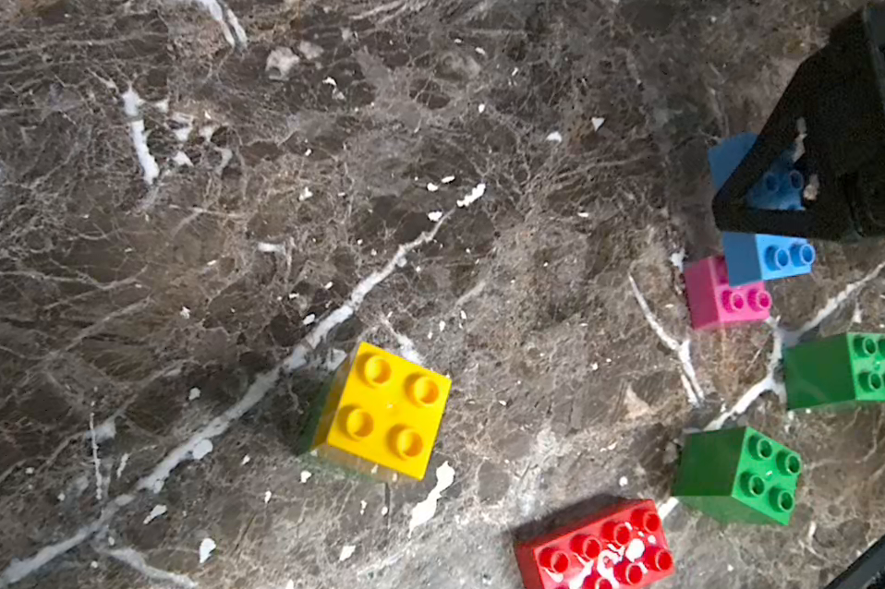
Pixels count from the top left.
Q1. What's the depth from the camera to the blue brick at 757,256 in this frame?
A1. ~27.9 cm

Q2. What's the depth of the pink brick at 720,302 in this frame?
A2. ~30.5 cm

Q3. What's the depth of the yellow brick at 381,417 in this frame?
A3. ~18.5 cm

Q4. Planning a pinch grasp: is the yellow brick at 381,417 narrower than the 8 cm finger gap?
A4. yes

